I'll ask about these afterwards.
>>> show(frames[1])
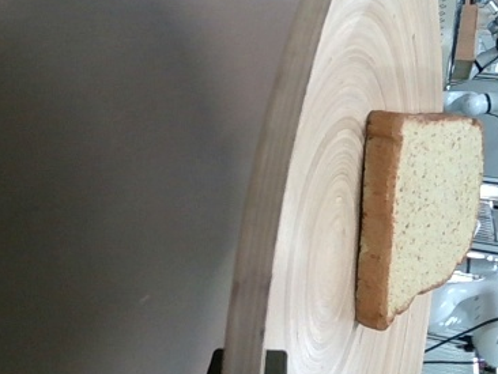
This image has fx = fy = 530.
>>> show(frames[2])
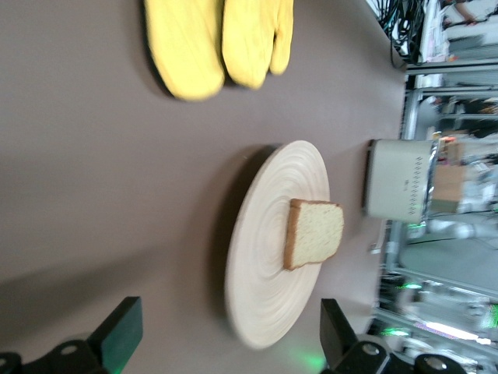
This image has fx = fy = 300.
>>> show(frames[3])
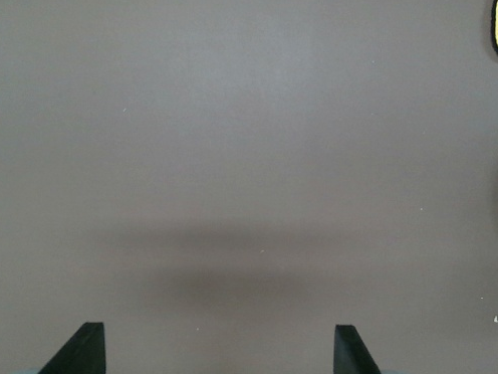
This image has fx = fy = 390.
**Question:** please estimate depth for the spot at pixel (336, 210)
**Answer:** 0.596 m.

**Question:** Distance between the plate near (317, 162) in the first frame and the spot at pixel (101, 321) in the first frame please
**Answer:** 0.165 m.

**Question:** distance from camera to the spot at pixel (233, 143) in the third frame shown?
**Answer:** 0.577 m.

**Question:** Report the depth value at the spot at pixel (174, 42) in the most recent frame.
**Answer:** 0.557 m.

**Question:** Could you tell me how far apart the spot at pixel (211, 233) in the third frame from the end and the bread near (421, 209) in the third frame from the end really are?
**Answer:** 0.209 m.

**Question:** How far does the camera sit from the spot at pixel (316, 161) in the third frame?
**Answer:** 0.585 m.

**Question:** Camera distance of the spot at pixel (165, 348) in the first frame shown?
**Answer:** 0.371 m.

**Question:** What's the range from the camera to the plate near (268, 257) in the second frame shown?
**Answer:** 0.410 m.

